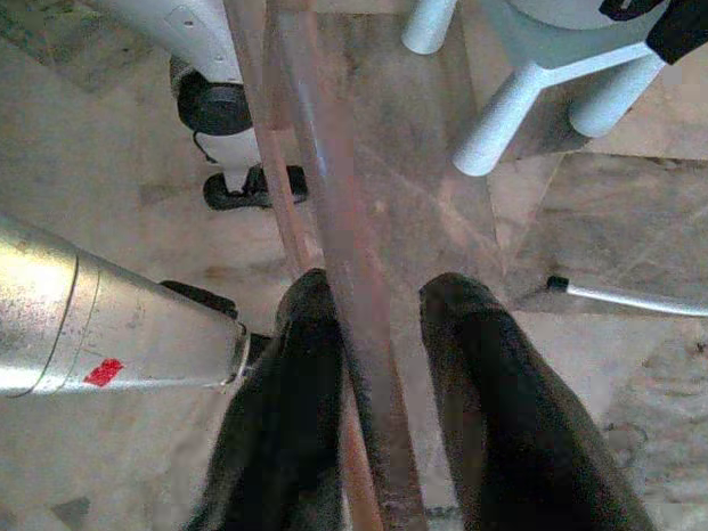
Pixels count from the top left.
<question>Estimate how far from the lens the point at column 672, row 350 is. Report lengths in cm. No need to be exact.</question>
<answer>79 centimeters.</answer>
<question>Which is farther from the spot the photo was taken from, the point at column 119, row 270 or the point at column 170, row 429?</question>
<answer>The point at column 170, row 429.</answer>
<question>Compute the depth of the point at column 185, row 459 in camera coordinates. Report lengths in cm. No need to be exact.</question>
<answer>71 centimeters.</answer>
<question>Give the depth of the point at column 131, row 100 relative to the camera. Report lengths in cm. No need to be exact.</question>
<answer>82 centimeters.</answer>
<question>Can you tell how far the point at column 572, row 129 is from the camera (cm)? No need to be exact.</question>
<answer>85 centimeters.</answer>
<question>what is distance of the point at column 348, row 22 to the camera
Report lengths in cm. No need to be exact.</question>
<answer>87 centimeters.</answer>
